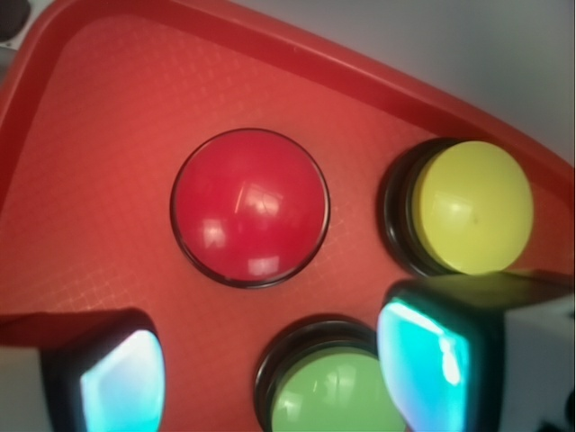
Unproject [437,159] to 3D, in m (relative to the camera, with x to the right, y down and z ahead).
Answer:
(0.083, -0.031, 0.146)

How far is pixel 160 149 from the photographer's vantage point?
0.554 ft

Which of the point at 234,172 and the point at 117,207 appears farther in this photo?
the point at 117,207

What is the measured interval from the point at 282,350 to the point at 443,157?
131 millimetres

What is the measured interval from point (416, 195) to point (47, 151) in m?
0.21

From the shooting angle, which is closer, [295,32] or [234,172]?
[234,172]

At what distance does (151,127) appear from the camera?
169 mm

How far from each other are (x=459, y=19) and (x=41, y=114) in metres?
0.28

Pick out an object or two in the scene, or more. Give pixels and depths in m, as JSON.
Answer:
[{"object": "yellow button", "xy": [468, 208], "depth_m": 0.144}, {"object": "pale green button", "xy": [328, 396], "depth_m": 0.140}, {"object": "red button", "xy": [249, 208], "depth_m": 0.136}]

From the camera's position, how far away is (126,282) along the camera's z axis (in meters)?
0.17

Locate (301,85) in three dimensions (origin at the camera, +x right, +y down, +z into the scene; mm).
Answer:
(16, -80, 176)

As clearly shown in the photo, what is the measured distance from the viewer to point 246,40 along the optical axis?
0.17m

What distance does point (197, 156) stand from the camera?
14.0 cm

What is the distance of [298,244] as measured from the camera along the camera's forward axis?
142 mm

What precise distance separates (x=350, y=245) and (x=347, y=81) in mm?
96

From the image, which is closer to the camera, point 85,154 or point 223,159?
point 223,159

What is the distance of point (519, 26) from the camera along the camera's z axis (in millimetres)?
191

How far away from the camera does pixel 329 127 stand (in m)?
0.18
